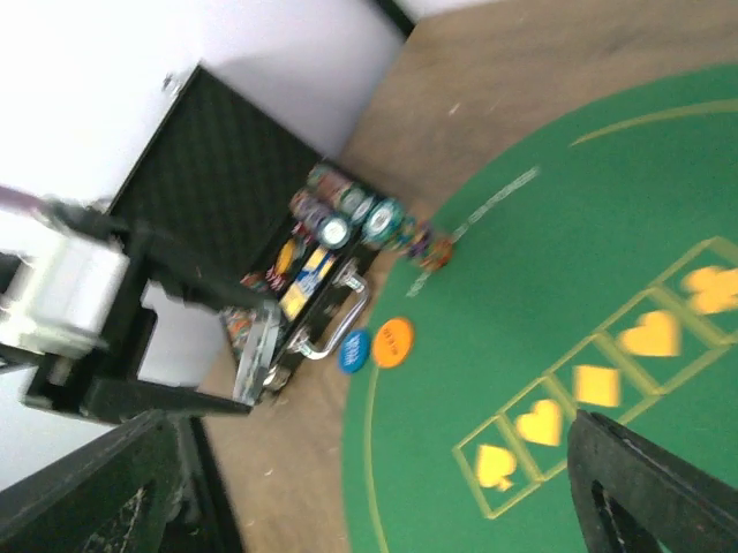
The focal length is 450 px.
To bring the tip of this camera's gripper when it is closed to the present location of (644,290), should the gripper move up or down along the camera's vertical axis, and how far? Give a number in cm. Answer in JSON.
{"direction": "up", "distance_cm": 2.5}

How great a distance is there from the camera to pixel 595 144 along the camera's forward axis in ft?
1.21

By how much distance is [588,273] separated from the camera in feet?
1.07

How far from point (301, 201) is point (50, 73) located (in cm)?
34.8

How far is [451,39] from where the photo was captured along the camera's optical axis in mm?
611

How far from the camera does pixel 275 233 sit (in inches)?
26.28

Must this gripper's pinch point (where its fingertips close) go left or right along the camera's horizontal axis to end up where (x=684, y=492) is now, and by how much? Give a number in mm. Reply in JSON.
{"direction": "right", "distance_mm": 42}

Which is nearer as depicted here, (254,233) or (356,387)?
(356,387)

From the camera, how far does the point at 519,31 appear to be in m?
0.51

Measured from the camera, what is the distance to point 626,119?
0.36 m

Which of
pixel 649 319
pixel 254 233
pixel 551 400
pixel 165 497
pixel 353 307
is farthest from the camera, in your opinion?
pixel 254 233

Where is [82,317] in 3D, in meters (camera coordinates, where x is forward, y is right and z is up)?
(0.171, -0.109, -0.016)

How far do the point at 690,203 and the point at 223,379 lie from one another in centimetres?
60.7

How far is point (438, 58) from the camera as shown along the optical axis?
0.61 meters

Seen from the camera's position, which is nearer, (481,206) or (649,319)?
(649,319)

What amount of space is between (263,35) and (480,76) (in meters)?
0.34

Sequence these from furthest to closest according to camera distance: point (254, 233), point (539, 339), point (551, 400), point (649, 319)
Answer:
1. point (254, 233)
2. point (539, 339)
3. point (551, 400)
4. point (649, 319)

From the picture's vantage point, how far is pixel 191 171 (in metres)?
0.63

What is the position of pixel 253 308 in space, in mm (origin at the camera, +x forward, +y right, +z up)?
(274, -69, -19)

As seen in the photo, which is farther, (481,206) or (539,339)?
(481,206)

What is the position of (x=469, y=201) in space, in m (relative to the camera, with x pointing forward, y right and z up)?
(0.449, 0.103, 0.075)

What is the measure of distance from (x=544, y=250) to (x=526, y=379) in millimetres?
106

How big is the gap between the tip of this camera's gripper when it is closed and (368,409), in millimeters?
346

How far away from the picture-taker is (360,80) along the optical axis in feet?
2.49

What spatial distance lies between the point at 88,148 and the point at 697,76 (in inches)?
26.78

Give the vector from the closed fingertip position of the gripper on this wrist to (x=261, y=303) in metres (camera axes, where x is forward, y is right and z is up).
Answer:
(0.174, -0.065, 0.018)

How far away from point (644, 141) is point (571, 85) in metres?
0.11
